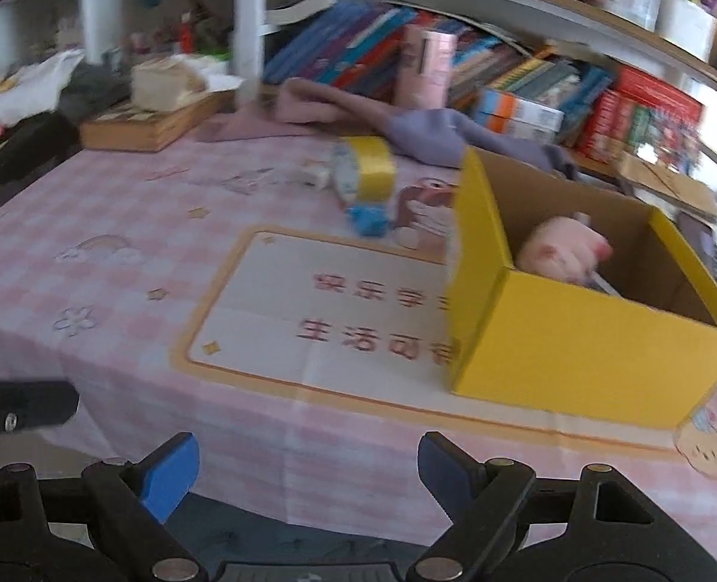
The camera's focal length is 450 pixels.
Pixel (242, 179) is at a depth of 55.5 cm.
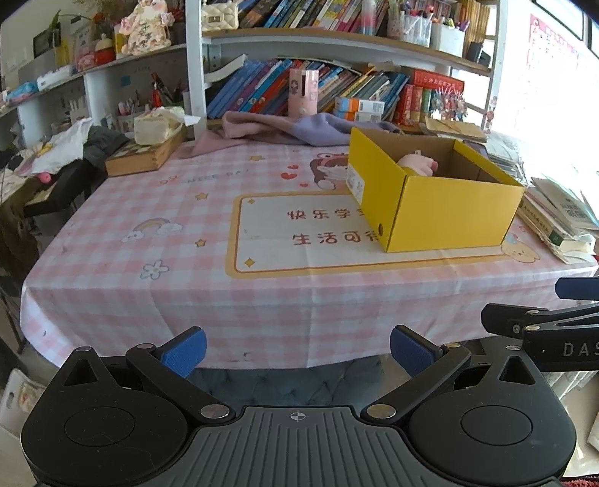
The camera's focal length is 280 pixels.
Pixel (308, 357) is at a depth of 42.4 cm.
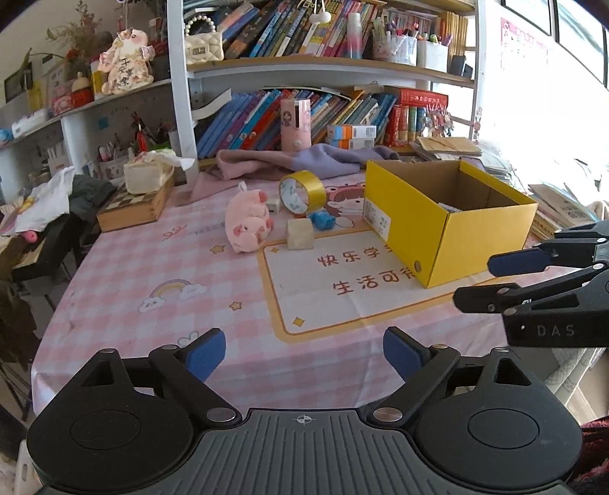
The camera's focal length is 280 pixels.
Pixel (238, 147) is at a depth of 78.9 cm.
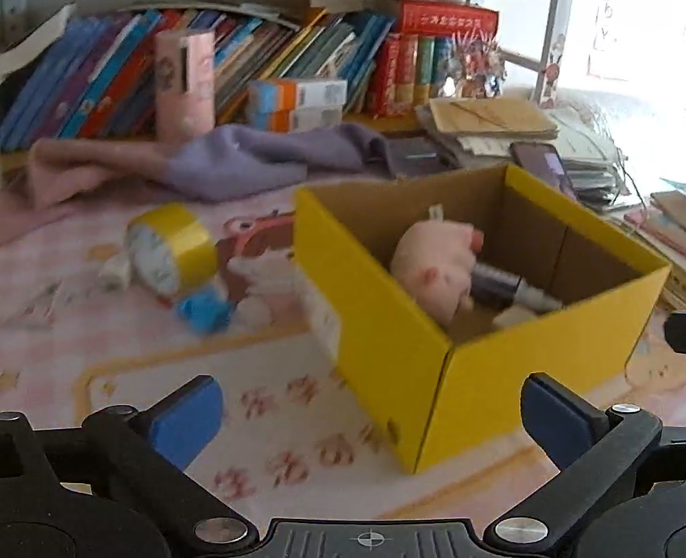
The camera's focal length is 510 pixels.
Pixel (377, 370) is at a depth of 34.7 cm.
